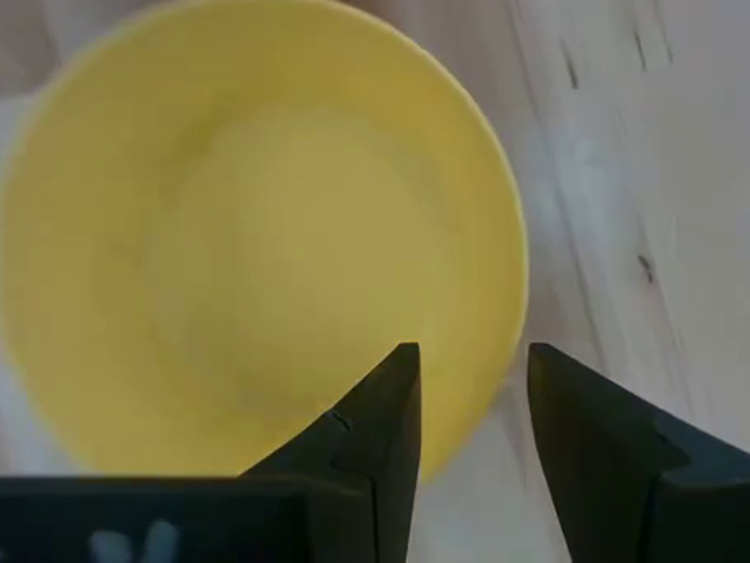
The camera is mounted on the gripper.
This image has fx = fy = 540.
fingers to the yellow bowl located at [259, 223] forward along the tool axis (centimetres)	5.9
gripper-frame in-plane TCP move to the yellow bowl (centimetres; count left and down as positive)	6.0, -1.3
